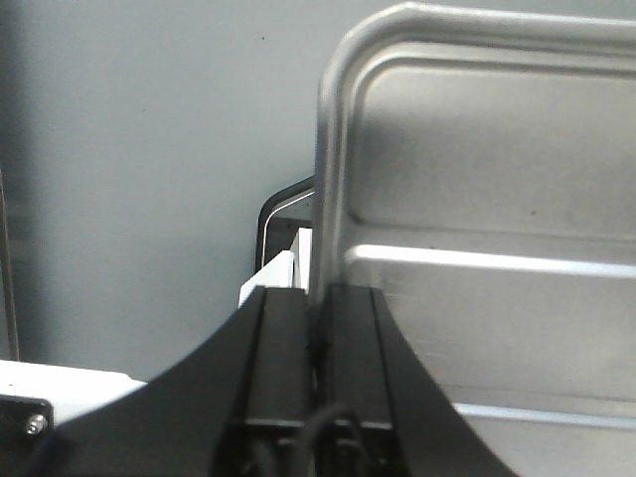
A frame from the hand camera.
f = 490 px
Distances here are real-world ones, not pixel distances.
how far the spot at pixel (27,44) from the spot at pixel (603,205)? 1.219 m
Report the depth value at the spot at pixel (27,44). 1.061 m
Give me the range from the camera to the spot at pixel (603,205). 0.107 m
